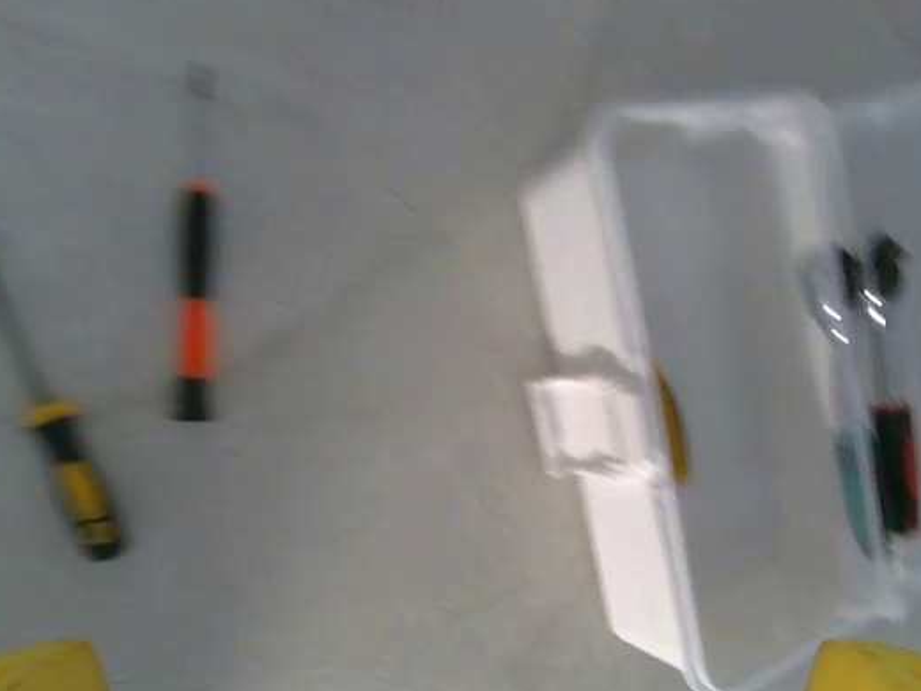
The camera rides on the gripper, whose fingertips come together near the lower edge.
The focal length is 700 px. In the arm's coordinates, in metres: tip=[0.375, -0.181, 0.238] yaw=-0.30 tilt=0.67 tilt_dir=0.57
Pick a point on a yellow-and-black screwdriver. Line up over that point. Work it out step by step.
Yellow-and-black screwdriver: at (54, 419)
Going straight down, the gripper lands at: (216, 522)
Offset right in the picture ≈ -0.059 m
Offset up in the picture ≈ 0.041 m
Picture right, in the arm's axes = (cos(yaw), sin(yaw)) = (cos(-0.30), sin(-0.30)) = (0.955, -0.296)
Picture up, in the arm's axes = (-sin(yaw), cos(yaw)) = (0.296, 0.955)
Move = offset right × picture right + offset up × picture up = -0.059 × (0.955, -0.296) + 0.041 × (0.296, 0.955) = (-0.044, 0.057) m
New position = tip + move = (0.375, -0.181) + (-0.044, 0.057) = (0.331, -0.124) m
Distance to move = √((-0.044)² + 0.057²) = 0.072 m
Lined up before moving (within 0.02 m)? 0.072 ≥ 0.02, so no
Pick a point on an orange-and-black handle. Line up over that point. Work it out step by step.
Orange-and-black handle: at (199, 201)
Going straight down, the gripper lands at: (216, 522)
Offset right in the picture ≈ -0.009 m
Offset up in the picture ≈ 0.129 m
Picture right, in the arm's axes = (cos(yaw), sin(yaw)) = (cos(-0.30), sin(-0.30)) = (0.955, -0.296)
Picture up, in the arm's axes = (-sin(yaw), cos(yaw)) = (0.296, 0.955)
Move = offset right × picture right + offset up × picture up = -0.009 × (0.955, -0.296) + 0.129 × (0.296, 0.955) = (0.030, 0.126) m
New position = tip + move = (0.375, -0.181) + (0.030, 0.126) = (0.405, -0.055) m
Distance to move = √(0.030² + 0.126²) = 0.130 m
Lined up before moving (within 0.02 m)? 0.130 ≥ 0.02, so no
